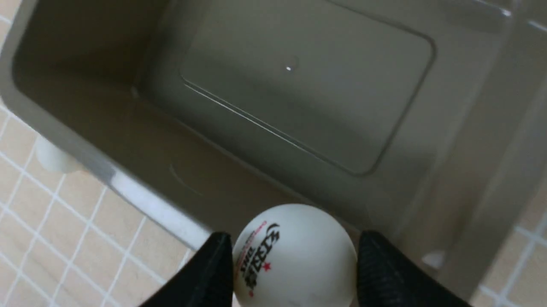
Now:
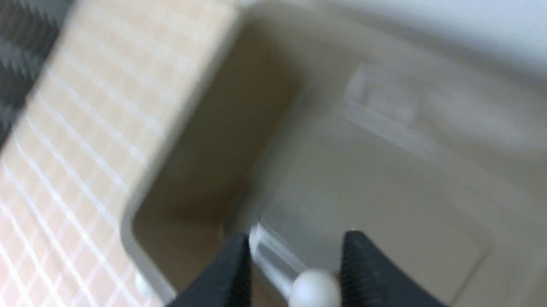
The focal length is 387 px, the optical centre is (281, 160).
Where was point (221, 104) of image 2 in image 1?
out of view
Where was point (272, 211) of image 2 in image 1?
[196, 61]
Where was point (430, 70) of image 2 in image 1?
out of view
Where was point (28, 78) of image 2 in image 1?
out of view
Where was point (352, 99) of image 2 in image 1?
out of view
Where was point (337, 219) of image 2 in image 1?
[275, 58]
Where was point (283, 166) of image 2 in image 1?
[203, 4]
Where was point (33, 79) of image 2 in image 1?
out of view
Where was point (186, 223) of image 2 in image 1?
[88, 82]
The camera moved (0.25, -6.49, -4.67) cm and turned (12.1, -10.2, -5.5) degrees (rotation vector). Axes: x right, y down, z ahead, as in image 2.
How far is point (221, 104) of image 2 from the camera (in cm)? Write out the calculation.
Match in image 1: out of view, so can't triangulate
Depth by eye: about 33.9 cm
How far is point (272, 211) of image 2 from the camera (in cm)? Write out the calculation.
Match in image 1: (196, 61)
Lens distortion: small
With the camera's turn undone = (196, 61) rotated by (-12.1, 10.2, 5.5) degrees = (273, 142)
Shift in y = 142 - 211 = -69 px
Pixels from centre = 142 - 160 = -18 px
Depth = (focal length * move down - pixels from centre * move ahead) / shift = (387 * (-6.49) - (-18) * (-4.67)) / (-69) = (-2511.63 - 84.06) / (-69) = -2595.69 / (-69) = 37.6 cm
